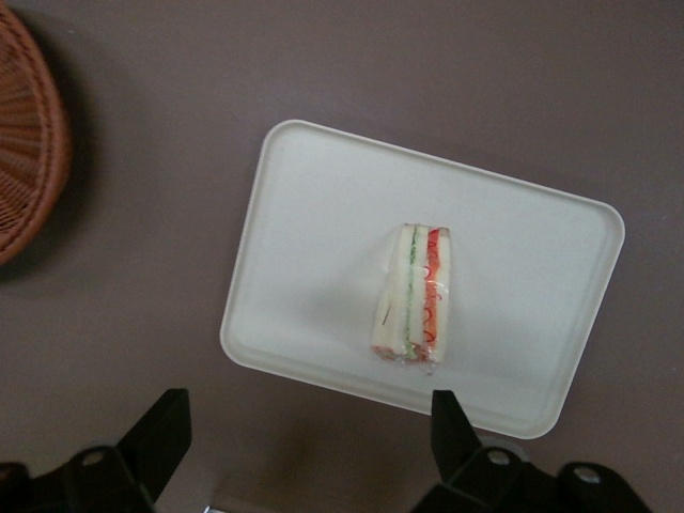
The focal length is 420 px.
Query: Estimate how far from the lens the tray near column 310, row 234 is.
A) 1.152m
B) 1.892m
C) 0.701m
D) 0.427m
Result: D
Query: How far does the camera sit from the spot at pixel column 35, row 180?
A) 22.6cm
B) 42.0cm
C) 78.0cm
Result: B
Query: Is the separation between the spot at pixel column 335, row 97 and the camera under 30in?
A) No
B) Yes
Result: B
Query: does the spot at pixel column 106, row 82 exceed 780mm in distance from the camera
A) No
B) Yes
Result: A
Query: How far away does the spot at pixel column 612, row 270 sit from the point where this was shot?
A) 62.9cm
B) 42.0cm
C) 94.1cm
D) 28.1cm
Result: B
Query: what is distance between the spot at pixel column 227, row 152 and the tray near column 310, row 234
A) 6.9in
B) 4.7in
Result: B
